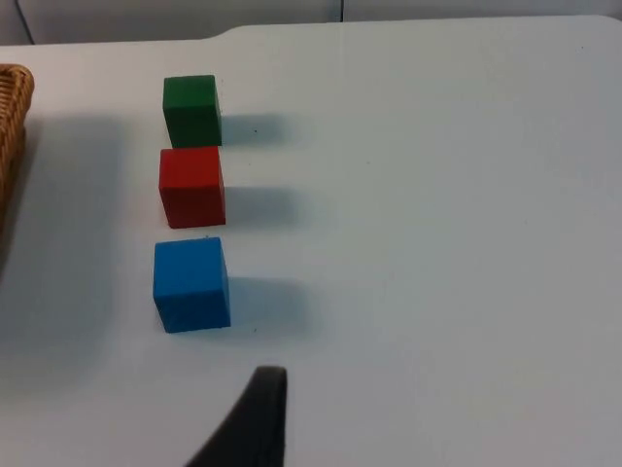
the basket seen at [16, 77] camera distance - 0.556 meters.
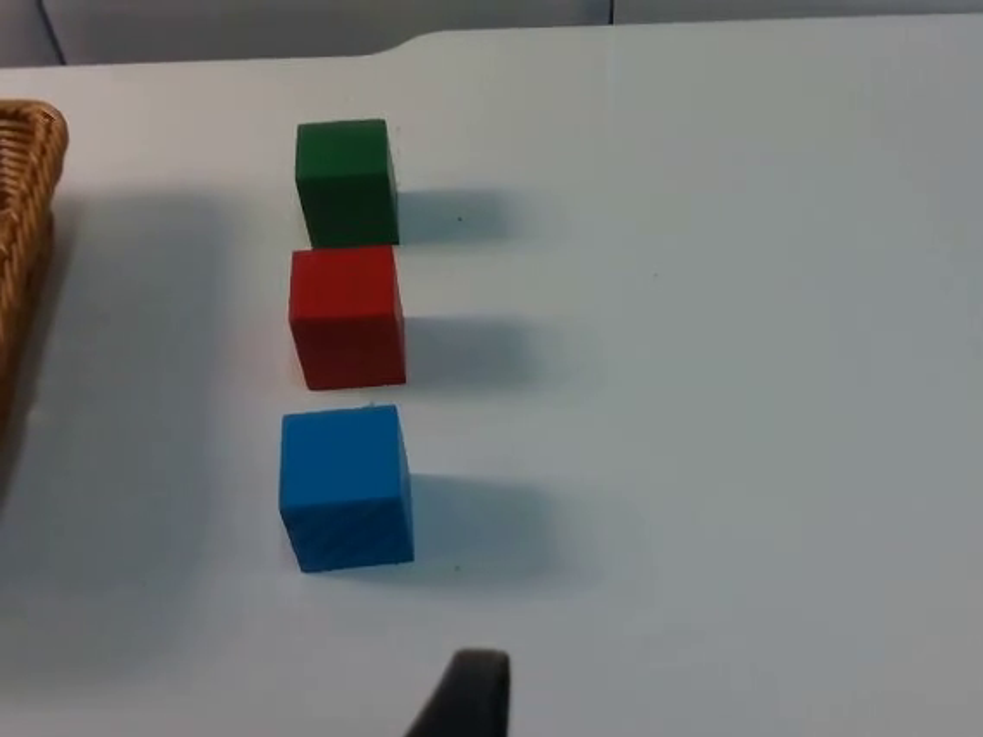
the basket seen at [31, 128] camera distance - 0.562 meters.
